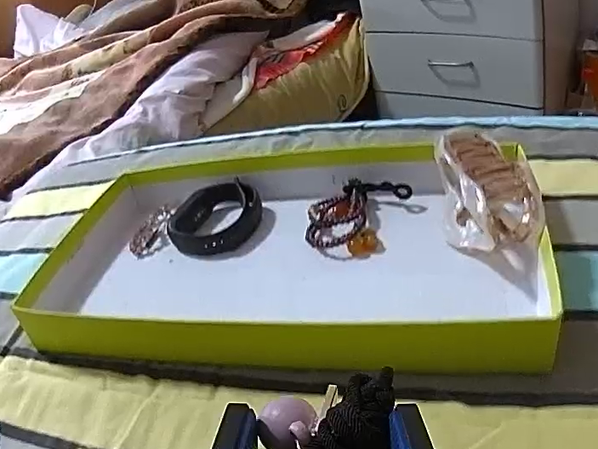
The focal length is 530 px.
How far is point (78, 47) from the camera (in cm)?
124.9
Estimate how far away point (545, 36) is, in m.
0.83
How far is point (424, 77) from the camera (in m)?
1.01
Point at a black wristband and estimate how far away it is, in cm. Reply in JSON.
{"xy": [181, 230], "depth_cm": 31.9}
